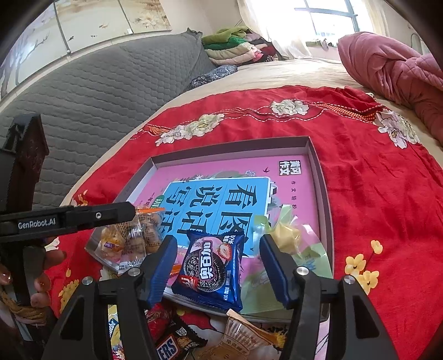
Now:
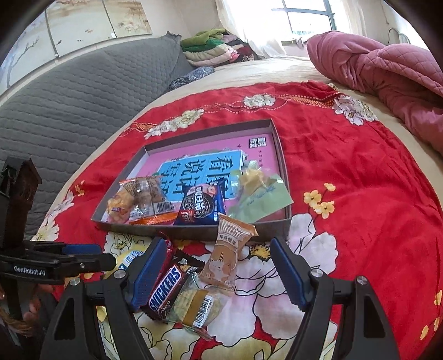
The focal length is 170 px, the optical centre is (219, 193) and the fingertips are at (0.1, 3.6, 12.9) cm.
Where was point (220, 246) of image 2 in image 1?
[226, 348]
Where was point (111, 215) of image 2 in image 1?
[104, 250]
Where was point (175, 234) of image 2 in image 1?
[173, 301]
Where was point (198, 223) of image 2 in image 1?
[202, 299]
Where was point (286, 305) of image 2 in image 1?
out of view
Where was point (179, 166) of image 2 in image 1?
[189, 191]
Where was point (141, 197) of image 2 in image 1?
[132, 245]
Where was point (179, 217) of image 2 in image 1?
[178, 281]
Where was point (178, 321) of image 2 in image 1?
out of view
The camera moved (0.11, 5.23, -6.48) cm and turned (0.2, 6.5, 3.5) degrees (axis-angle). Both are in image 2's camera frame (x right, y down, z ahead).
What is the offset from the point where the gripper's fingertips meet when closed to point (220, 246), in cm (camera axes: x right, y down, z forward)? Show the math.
In image 1: (226, 348)
Lens distortion: too large to triangulate
Depth by eye ≈ 13.7 cm
Right of the camera ≈ 0.0 cm
Down from the camera ≈ 4.4 cm
Offset = (right, down, depth) - fingertips = (0.0, 4.4, 13.7) - (0.1, 3.6, 12.9) = (-0.1, 0.8, 0.8) cm
Between the fingers? maybe
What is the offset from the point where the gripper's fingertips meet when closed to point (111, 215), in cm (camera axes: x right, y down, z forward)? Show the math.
In image 1: (104, 250)
Lens distortion: too large to triangulate
Depth by eye ≈ 22.1 cm
Right of the camera ≈ -16.4 cm
Down from the camera ≈ 3.2 cm
Offset = (right, down, depth) - fingertips = (-16.4, 3.2, 22.1) - (0.1, 3.6, 12.9) = (-16.5, -0.4, 9.2) cm
Between the fingers? no
